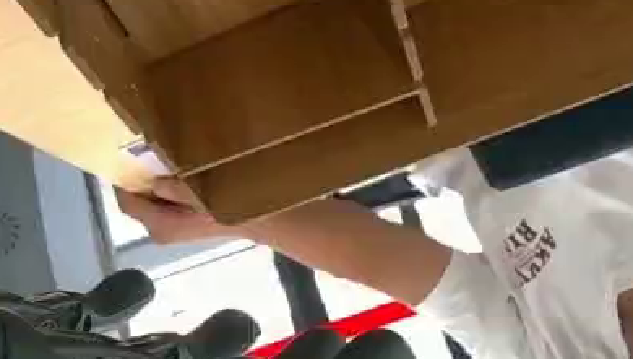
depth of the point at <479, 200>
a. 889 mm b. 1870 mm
a. 889 mm
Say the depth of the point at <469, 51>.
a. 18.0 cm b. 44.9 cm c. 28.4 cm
c. 28.4 cm
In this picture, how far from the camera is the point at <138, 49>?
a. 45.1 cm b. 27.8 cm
b. 27.8 cm
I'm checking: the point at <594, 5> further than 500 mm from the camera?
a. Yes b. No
b. No
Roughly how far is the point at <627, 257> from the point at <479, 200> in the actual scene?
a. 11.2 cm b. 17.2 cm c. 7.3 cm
b. 17.2 cm
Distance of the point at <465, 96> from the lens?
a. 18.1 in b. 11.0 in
b. 11.0 in
